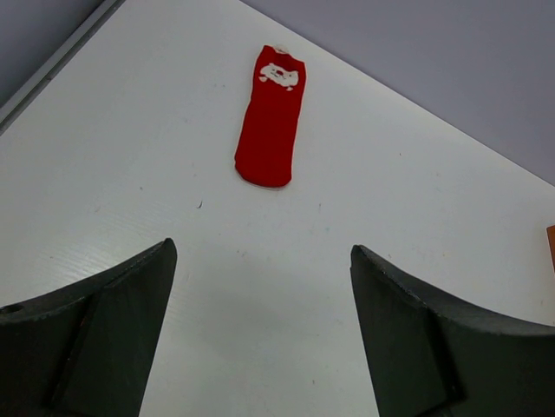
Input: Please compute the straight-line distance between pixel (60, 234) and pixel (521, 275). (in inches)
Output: 27.2 inches
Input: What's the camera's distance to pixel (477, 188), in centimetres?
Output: 62.7 centimetres
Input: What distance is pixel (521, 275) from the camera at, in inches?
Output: 22.8 inches
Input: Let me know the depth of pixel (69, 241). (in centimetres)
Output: 34.3 centimetres
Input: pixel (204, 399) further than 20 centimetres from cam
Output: yes
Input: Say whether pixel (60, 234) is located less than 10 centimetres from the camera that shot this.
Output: no
